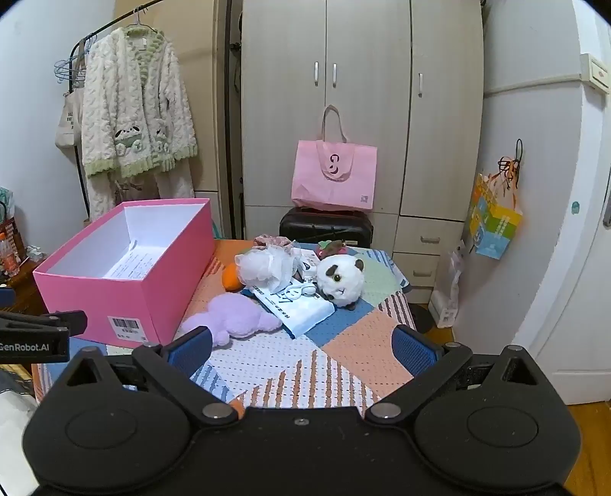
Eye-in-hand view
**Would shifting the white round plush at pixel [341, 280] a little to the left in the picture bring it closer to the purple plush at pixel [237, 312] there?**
yes

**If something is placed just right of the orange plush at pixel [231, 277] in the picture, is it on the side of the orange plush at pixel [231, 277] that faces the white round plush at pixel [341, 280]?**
yes

